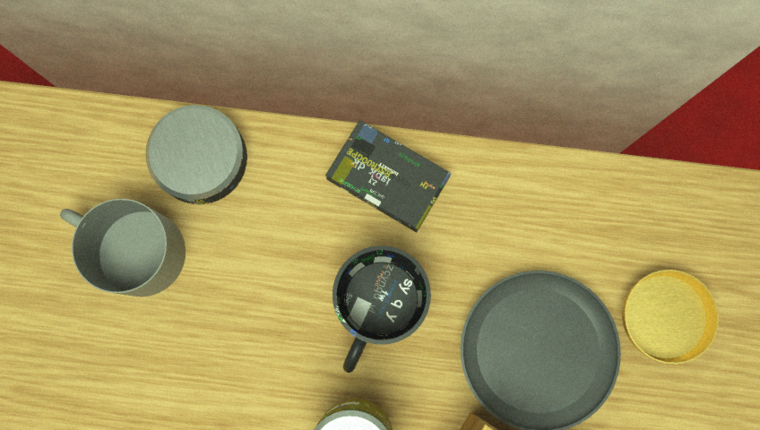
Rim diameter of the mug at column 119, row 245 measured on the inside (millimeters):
76
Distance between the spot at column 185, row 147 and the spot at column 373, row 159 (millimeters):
164
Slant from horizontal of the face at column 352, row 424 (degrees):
0
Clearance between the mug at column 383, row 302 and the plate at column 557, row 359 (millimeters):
39
